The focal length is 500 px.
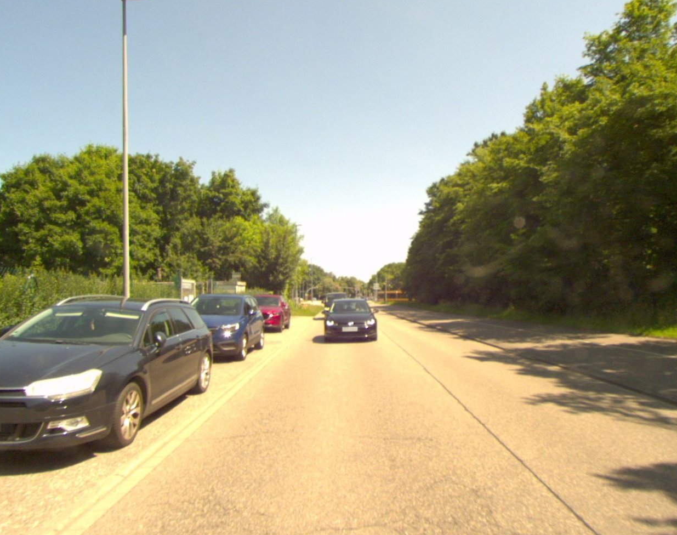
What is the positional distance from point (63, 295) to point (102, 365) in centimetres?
499

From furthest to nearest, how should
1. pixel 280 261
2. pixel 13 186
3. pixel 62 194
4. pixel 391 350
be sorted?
pixel 13 186 → pixel 62 194 → pixel 280 261 → pixel 391 350

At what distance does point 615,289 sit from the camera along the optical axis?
72.0 feet

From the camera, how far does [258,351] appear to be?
1418 centimetres

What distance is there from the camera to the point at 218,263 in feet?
143

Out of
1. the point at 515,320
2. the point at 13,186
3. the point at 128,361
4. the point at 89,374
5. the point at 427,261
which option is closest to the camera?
the point at 89,374

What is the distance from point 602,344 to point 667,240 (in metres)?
11.8

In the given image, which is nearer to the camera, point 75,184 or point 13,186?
point 75,184

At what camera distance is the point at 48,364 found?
4990 millimetres

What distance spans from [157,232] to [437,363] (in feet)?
119

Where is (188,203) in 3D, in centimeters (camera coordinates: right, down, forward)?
(-1382, -577, 4666)

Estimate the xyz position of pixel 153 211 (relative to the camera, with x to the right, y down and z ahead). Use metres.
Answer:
(-15.53, -4.62, 42.65)

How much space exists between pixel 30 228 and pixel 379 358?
3285 centimetres

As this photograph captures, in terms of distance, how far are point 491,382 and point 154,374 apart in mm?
5961

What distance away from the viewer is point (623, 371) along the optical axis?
10.0m

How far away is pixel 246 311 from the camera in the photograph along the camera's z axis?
12818 mm

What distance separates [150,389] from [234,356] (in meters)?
5.47

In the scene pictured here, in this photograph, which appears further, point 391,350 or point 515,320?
point 515,320

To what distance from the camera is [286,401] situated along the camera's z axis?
7.77 m

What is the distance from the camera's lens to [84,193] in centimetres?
3671

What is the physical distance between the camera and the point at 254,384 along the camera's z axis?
944cm

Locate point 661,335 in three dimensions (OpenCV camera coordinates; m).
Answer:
(9.51, 2.03, 14.35)

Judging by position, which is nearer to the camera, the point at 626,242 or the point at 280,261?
the point at 626,242
